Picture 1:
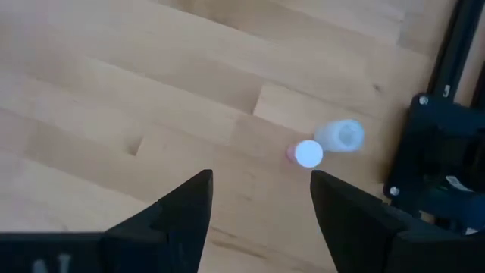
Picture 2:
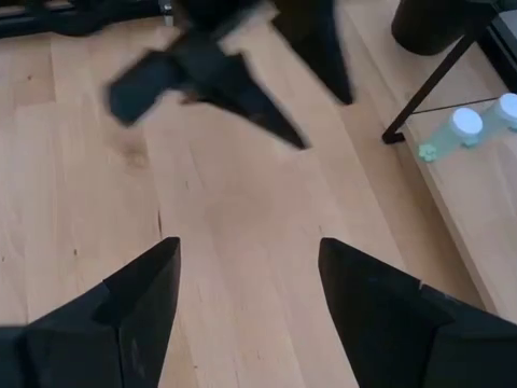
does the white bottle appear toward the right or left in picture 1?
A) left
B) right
B
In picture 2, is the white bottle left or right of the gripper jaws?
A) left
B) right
B
